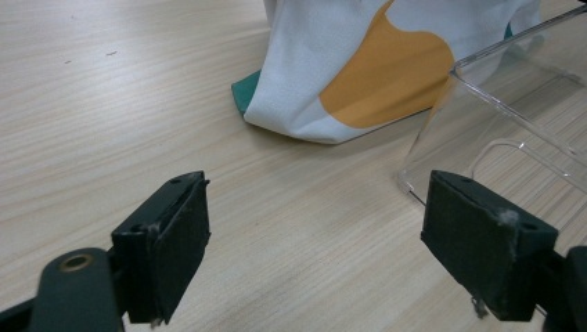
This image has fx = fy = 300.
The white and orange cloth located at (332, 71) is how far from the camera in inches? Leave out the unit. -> 7.4
